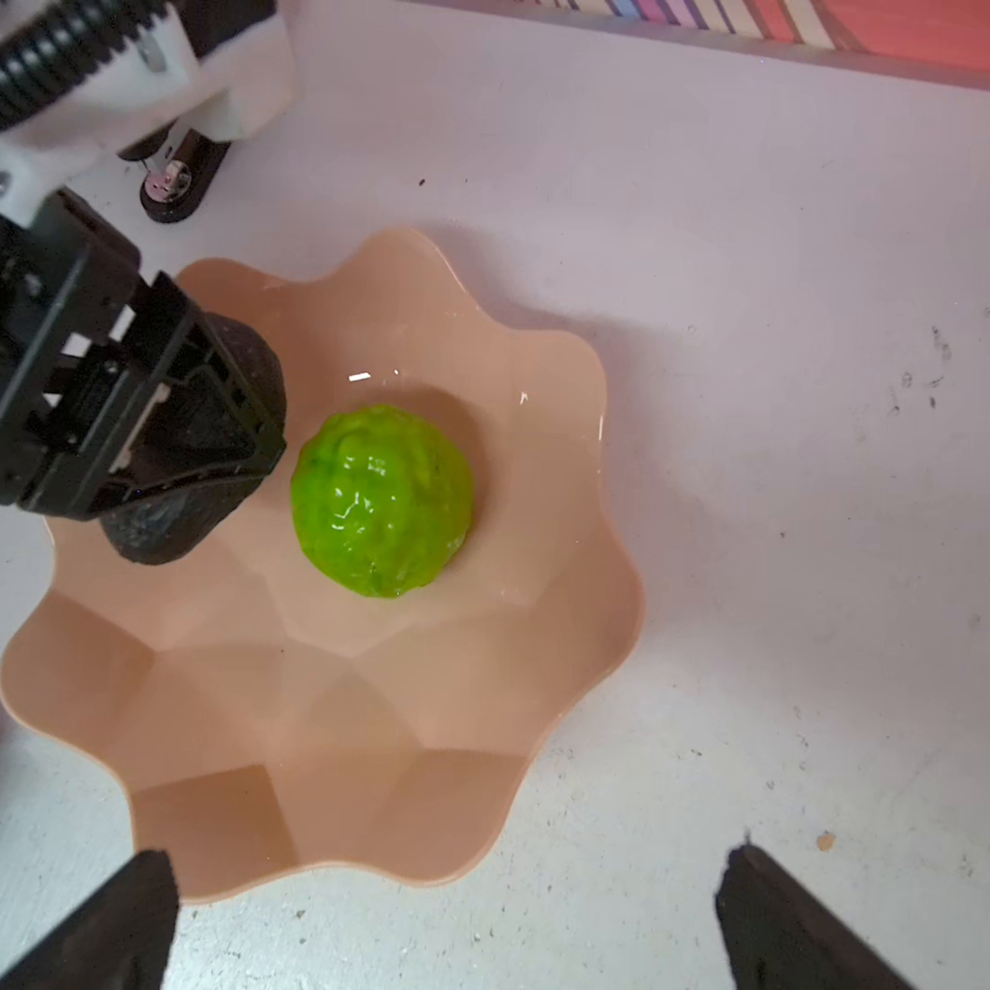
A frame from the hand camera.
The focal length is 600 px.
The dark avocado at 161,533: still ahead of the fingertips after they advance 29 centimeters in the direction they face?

No

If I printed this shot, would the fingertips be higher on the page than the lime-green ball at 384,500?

No.

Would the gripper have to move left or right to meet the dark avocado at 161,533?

The lateral correction needed for the dark avocado at 161,533 is to the left.

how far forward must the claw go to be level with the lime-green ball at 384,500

Only counting the approach direction, the lime-green ball at 384,500 is forward of the fingertip plane by 14.3 centimeters.

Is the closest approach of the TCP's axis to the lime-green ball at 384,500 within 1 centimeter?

No

